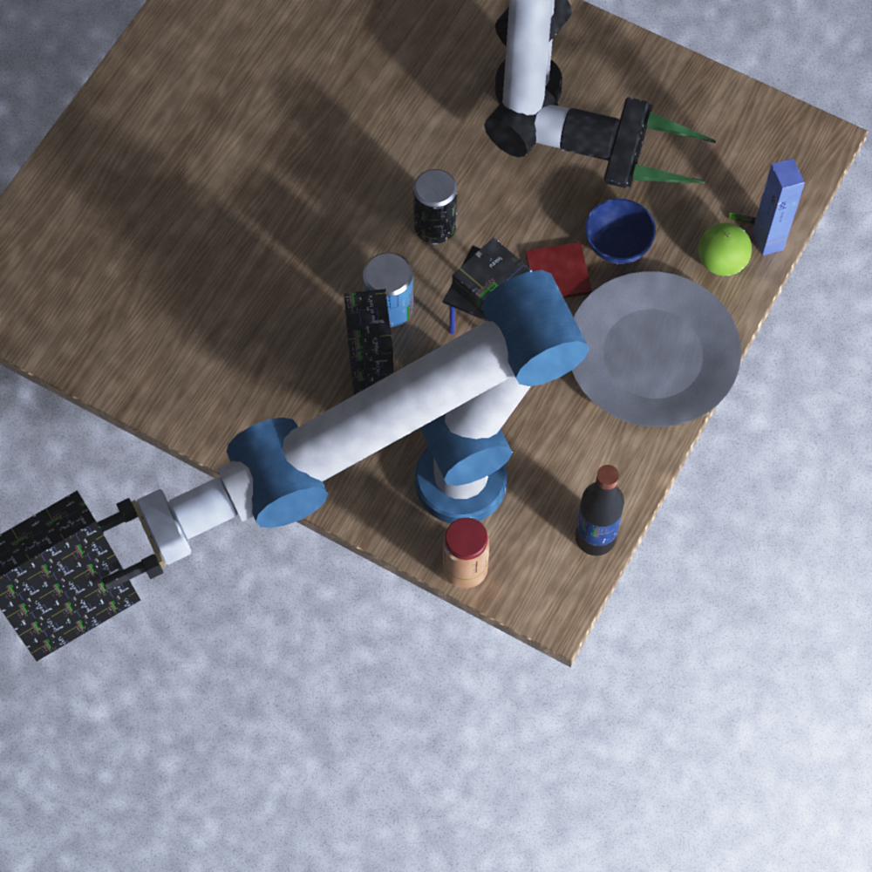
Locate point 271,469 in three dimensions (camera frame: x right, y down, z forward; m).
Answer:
(-0.217, 0.044, 2.712)

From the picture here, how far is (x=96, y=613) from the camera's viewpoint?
2779 millimetres

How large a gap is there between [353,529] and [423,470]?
13.4 cm

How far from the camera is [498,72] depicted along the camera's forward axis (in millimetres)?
3292

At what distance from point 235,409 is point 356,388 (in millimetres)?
193

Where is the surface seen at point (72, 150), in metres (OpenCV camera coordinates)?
(-0.578, -0.454, 3.273)

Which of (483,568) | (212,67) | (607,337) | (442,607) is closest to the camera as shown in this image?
(483,568)

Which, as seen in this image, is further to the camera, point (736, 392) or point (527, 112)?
point (736, 392)

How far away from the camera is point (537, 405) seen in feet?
10.139

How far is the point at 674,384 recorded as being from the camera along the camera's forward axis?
310.0 cm

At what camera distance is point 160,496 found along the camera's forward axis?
274.8cm

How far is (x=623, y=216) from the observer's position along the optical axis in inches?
126.19

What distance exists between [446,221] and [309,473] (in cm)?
59.6

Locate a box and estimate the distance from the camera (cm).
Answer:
[58,576], 267.9 cm

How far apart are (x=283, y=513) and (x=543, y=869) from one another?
3.440 feet

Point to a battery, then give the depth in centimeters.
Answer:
(741, 218), 321.2 centimeters

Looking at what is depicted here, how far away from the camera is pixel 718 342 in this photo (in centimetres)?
312.1

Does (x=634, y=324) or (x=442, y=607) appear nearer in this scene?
(x=634, y=324)

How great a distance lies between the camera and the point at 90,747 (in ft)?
11.730
